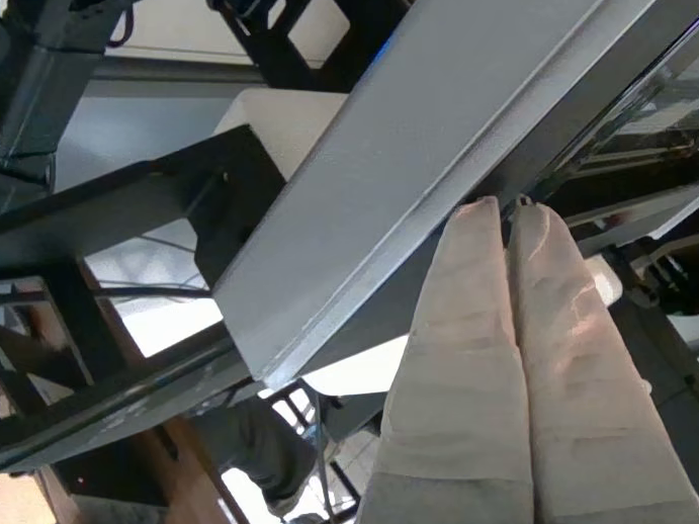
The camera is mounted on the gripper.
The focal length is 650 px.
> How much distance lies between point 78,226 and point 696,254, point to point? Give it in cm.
89 cm
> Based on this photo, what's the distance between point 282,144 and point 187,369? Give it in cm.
10 cm
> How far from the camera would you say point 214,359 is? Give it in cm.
25 cm
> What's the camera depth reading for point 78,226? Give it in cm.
26 cm
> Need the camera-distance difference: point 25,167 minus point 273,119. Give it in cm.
25 cm
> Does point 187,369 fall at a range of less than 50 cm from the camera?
Yes
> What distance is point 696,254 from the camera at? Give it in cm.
90 cm
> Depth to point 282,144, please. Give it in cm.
28 cm
